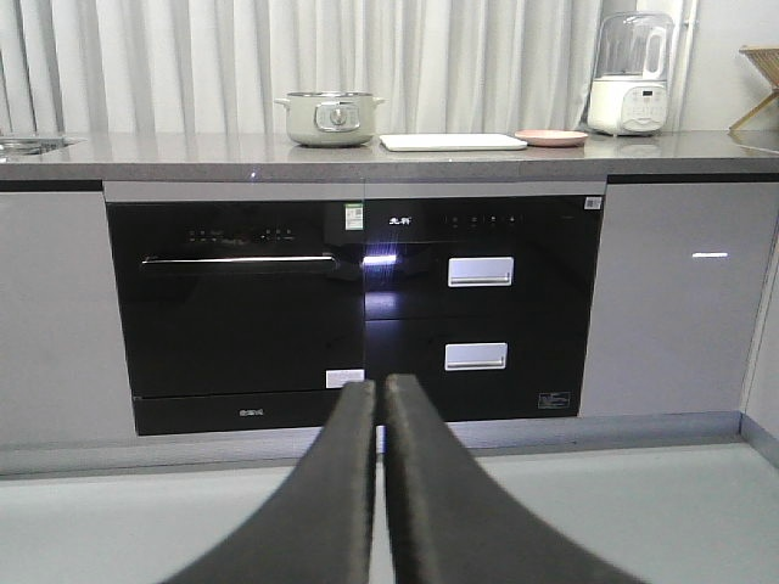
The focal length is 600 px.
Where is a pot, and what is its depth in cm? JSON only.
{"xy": [330, 118], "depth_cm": 156.6}
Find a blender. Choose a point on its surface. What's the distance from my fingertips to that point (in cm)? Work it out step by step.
Where the fingertips would meet: pixel (377, 417), depth ≈ 12.0 cm
Blender: pixel (632, 73), depth ≈ 190.6 cm
Forward = object depth - fingertip depth = 190.6 - 12.0 = 178.6 cm
Right of the fingertips ≈ 80.3 cm
Down from the fingertips ≈ -63.7 cm
Straight-line distance = sqrt(forward^2 + right^2 + down^2) = sqrt(178.6^2 + 80.3^2 + (-63.7)^2) = 205.9 cm
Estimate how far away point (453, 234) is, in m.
1.49
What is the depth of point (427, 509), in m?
0.07
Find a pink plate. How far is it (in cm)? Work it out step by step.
Pixel: (550, 136)
Edges: (518, 137), (585, 140)
Size in pixels = sqrt((585 - 518)^2 + (140 - 137)^2) = 67 px
Physical size ≈ 17.7 cm
Distance = focal length * physical size / size in pixels = 600 * 17.7 / 67 = 158.5 cm
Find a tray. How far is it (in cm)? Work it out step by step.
Pixel: (453, 142)
Edges: (381, 142), (526, 142)
Size in pixels = 526 - 381 = 145 px
Physical size ≈ 39.1 cm
Distance = focal length * physical size / size in pixels = 600 * 39.1 / 145 = 161.8 cm
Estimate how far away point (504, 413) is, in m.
1.67
